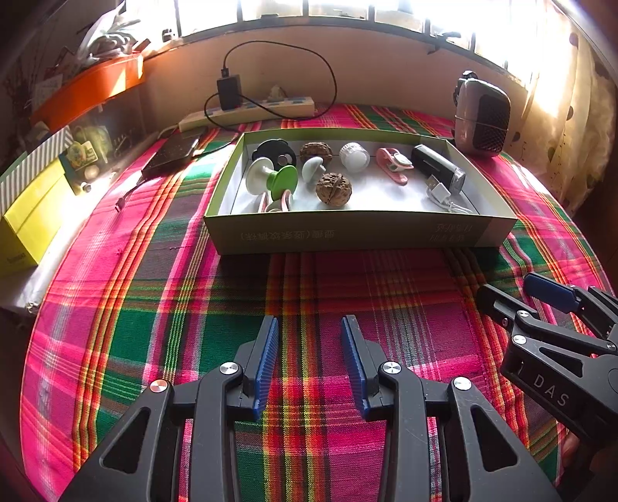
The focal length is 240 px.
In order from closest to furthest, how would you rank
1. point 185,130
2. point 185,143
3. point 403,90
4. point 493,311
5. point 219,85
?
point 493,311, point 185,143, point 219,85, point 185,130, point 403,90

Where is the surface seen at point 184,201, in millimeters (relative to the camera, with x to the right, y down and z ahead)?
(-125, -61, 210)

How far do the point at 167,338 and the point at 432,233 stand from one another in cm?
18.9

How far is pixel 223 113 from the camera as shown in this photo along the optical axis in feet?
1.140

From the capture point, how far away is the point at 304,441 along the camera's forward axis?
0.090 meters

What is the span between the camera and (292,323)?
0.131 metres

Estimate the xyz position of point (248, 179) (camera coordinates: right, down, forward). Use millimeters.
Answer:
(-49, -67, 180)

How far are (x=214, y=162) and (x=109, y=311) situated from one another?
20.8 centimetres

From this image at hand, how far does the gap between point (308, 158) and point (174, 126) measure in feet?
1.191

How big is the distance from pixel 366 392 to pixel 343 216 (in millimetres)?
98

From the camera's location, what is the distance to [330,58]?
36.8 centimetres

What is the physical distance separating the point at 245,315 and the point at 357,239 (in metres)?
0.086

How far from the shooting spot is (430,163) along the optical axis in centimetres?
20.6

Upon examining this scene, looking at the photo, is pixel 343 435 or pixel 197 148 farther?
pixel 197 148

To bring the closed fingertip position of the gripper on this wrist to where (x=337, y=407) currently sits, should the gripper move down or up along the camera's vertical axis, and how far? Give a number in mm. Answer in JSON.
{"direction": "down", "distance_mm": 36}

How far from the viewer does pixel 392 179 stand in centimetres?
22.2

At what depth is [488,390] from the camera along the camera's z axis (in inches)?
3.76

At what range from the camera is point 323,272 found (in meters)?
0.153

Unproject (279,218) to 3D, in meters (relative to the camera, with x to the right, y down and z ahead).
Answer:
(-0.017, -0.026, 0.137)

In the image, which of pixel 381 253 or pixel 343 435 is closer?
pixel 343 435

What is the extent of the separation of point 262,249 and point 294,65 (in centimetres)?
46.5

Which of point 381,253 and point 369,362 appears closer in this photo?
point 369,362

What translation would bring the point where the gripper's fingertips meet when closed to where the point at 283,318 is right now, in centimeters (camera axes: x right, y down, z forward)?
(-1.4, -0.3, 0.2)

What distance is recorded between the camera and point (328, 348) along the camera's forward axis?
0.121 metres

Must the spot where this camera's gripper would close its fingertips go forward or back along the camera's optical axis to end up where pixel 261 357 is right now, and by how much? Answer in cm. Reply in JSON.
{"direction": "back", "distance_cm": 4.6}

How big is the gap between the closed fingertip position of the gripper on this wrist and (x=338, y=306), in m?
0.021

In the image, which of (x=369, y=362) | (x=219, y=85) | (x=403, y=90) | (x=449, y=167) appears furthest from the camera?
(x=403, y=90)
